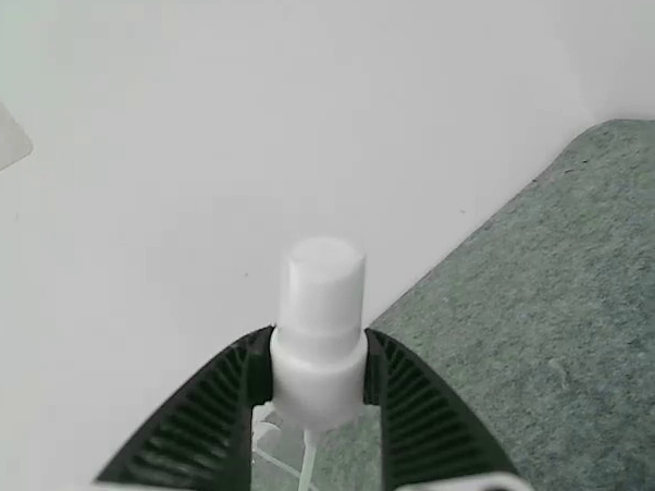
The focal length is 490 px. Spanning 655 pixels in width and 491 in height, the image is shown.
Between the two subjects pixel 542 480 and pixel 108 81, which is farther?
pixel 108 81

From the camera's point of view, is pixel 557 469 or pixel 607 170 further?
pixel 607 170

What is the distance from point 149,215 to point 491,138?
0.264m

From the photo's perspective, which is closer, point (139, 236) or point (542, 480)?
point (542, 480)

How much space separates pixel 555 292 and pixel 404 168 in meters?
0.147

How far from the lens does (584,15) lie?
0.362 meters

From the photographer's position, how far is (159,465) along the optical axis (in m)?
0.082

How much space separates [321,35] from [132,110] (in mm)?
138

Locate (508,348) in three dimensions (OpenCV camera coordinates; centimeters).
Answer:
(10.4, 5.9, 28.2)

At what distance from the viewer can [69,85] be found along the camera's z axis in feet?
1.046

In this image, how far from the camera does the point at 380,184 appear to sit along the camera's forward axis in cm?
38.1

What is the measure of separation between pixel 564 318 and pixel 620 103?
0.699ft

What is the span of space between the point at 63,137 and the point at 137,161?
47mm

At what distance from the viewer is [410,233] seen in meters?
0.398

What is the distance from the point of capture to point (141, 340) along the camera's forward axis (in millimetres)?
380

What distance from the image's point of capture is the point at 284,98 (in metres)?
0.348

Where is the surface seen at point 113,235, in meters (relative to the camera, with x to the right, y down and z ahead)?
(-0.152, -0.007, 0.352)

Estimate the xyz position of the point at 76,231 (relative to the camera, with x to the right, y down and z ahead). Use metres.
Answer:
(-0.175, -0.010, 0.346)

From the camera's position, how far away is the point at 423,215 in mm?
395

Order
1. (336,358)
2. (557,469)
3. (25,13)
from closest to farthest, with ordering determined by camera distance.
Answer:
(336,358)
(557,469)
(25,13)

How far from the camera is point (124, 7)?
31.1 cm

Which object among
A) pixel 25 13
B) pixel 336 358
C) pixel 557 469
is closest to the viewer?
pixel 336 358

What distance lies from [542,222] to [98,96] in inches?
12.18
